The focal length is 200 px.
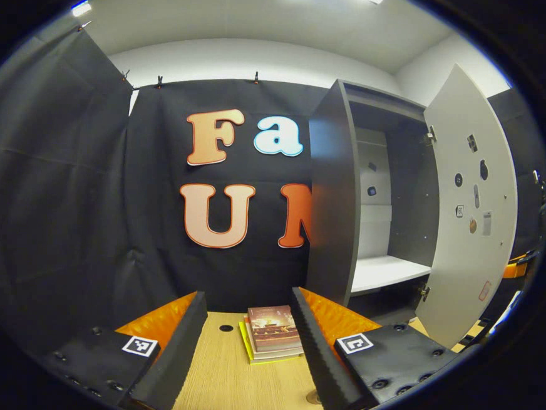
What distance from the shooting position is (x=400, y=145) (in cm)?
71.4

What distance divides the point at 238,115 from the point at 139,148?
20.95 inches

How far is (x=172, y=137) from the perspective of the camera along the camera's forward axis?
0.844 meters

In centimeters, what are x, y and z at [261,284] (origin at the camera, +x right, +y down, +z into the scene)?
(-4.5, 42.4, 86.9)

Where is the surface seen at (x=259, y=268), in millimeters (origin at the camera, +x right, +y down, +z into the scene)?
(-55, 326, 872)

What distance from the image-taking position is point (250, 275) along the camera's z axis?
34.18 inches

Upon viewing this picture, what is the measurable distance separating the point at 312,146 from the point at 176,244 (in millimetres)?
784

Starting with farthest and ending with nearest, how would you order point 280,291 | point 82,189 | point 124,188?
point 280,291 > point 124,188 > point 82,189

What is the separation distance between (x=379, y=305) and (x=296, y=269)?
1.423 feet

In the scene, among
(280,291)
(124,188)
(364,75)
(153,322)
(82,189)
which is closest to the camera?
(153,322)

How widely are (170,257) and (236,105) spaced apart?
0.946 m

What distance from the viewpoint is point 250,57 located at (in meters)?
0.996

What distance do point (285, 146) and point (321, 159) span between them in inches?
12.26

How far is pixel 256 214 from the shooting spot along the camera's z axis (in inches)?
34.83

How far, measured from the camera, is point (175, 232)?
0.852m

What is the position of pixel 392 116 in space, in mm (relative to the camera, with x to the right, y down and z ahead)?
(448, -353, 569)

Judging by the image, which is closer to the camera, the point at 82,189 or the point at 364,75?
the point at 82,189

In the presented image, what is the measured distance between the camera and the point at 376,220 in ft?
2.556

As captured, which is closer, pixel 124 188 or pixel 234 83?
pixel 124 188

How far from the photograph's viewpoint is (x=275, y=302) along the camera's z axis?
2.851ft

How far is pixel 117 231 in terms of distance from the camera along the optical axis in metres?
0.652

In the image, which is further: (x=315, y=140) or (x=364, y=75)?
(x=364, y=75)

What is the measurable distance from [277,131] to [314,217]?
51.5cm
